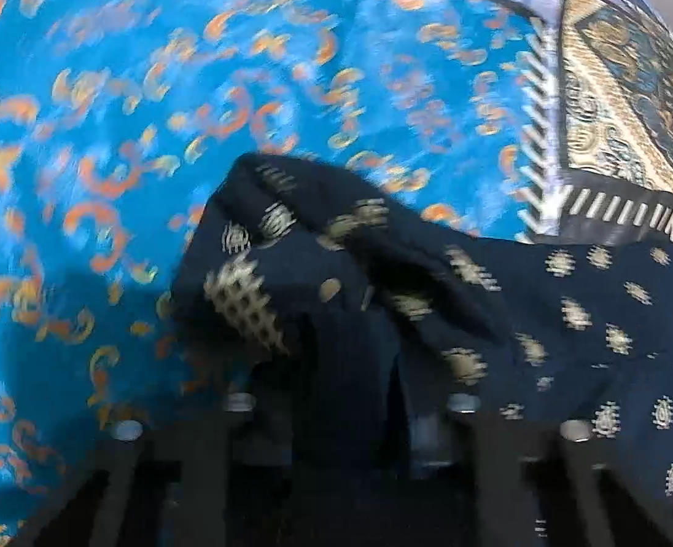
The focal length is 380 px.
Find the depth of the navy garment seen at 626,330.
Around 120 mm
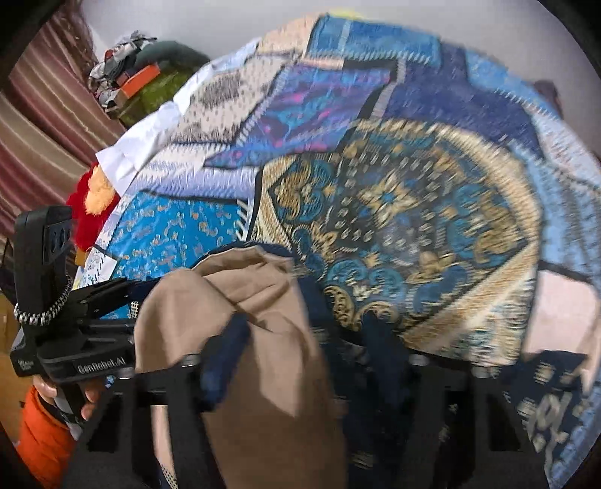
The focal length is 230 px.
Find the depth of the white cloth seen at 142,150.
Around 395 mm
